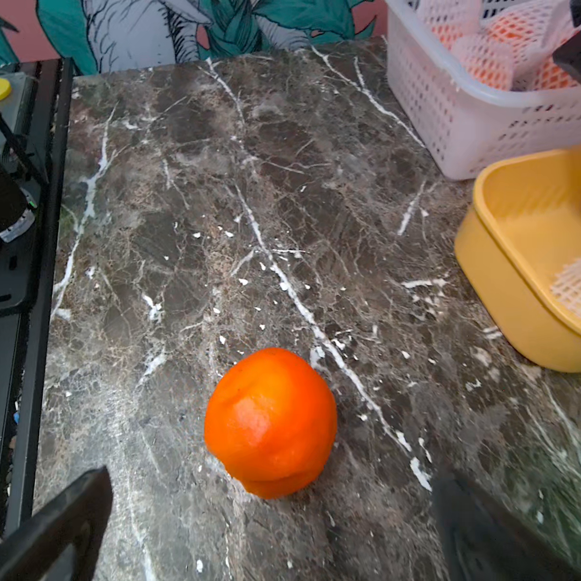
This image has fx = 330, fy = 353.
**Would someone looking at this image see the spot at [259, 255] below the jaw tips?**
No.

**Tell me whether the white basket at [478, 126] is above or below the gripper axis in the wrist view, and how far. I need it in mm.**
Estimate: 87 millimeters up.

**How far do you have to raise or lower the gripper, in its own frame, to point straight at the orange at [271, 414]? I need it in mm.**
Move 36 millimeters down.

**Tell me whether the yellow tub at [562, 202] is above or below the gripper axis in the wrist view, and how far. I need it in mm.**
Estimate: 24 millimeters up.

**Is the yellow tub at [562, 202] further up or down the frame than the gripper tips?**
The yellow tub at [562, 202] is further up in the frame.

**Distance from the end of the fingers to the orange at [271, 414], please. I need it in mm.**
The orange at [271, 414] is 72 millimeters away.

